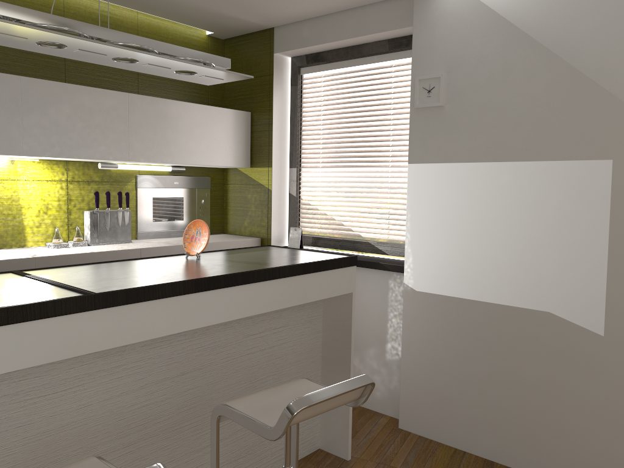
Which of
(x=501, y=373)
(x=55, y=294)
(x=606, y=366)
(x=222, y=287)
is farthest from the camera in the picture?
(x=501, y=373)

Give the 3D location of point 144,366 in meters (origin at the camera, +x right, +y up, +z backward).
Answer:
(-0.68, -0.53, -2.17)

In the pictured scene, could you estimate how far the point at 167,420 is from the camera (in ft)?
7.48

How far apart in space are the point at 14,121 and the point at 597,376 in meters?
3.28

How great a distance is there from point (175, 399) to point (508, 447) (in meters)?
1.82

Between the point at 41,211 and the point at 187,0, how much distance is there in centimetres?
162

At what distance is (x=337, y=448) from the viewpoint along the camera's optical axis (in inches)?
119

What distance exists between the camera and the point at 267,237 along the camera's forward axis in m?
4.20

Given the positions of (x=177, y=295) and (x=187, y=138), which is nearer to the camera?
(x=177, y=295)

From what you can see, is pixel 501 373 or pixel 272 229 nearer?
pixel 501 373

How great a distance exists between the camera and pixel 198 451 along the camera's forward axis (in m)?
2.42

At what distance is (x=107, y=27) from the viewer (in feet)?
11.9

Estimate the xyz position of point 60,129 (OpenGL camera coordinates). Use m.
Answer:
(-1.45, 0.60, -3.11)

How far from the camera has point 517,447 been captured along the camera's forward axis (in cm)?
290

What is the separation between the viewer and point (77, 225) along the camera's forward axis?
357 cm

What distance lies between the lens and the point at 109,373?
206cm

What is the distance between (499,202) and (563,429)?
1.20 metres

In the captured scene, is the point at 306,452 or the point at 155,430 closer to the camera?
the point at 155,430

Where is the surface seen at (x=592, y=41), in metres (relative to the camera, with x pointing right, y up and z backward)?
(1.33, 0.91, -2.56)

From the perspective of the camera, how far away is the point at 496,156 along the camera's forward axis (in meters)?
2.89

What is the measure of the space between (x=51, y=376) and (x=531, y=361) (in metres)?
2.27

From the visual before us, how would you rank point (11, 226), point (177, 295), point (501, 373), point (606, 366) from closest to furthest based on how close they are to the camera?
1. point (177, 295)
2. point (606, 366)
3. point (501, 373)
4. point (11, 226)

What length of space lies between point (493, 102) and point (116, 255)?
2353 millimetres
